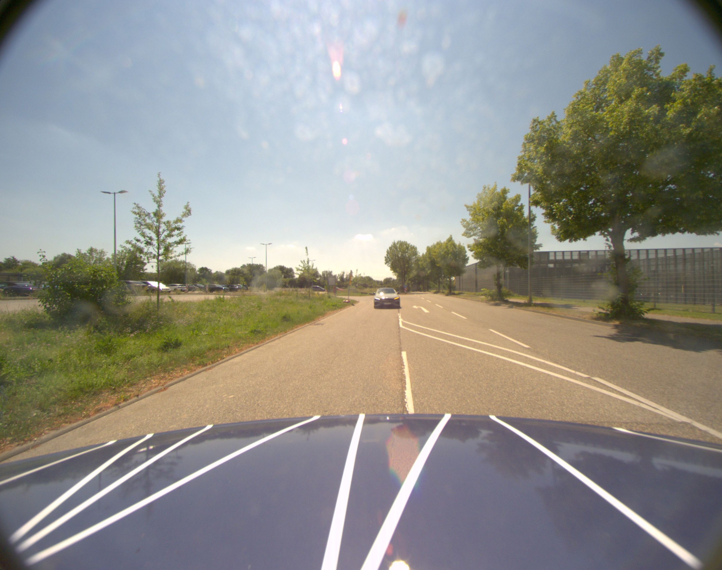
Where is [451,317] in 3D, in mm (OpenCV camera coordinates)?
(4582, 1524, 13106)

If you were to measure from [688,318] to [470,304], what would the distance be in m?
11.5

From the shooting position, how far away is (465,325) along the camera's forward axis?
34.3ft

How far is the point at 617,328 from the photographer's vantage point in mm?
8225

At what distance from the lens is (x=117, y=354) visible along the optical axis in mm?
5277

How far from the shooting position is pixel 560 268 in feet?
141

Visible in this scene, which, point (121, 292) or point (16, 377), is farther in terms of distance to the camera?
point (121, 292)

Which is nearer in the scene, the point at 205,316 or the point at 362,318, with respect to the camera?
the point at 205,316

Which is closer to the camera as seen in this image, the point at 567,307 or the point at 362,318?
the point at 362,318

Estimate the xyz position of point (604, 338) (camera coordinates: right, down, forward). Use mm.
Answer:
(7106, 1494, 7461)

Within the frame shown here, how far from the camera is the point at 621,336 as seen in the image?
7618mm

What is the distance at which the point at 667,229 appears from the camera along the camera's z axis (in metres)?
7.54

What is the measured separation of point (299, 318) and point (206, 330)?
3.83 meters

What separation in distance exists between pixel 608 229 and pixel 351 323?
10347 millimetres

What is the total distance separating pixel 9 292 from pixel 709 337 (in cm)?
3770

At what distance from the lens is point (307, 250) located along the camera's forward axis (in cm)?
2225

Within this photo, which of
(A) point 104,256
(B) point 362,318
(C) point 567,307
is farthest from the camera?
(A) point 104,256

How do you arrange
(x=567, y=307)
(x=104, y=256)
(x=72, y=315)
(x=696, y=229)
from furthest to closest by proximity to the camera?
(x=104, y=256)
(x=567, y=307)
(x=696, y=229)
(x=72, y=315)

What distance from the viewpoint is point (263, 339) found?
7769mm

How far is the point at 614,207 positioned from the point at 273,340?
12.4 m

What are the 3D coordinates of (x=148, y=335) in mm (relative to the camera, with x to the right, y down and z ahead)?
(-5558, 1247, 6590)

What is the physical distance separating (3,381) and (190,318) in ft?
17.0

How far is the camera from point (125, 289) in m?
7.45
